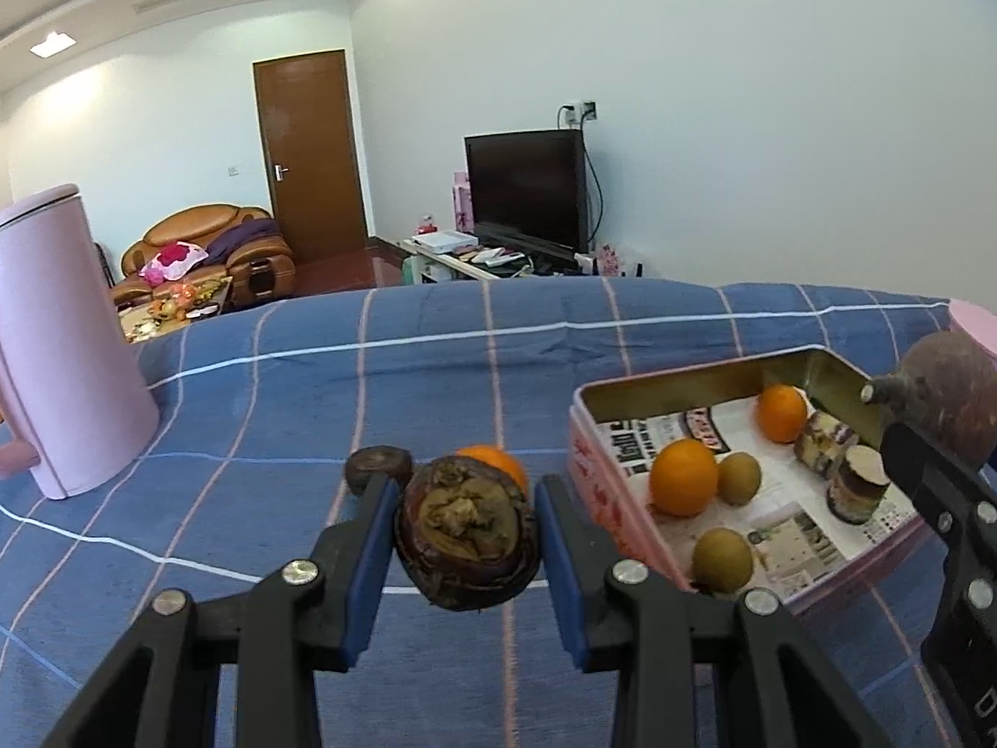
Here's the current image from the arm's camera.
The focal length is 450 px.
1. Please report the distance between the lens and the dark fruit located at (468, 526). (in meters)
0.101 meters
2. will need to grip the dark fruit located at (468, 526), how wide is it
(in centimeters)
3.5 centimeters
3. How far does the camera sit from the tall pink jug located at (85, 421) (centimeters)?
23.7 centimeters
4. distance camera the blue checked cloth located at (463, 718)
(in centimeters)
12.5 centimeters
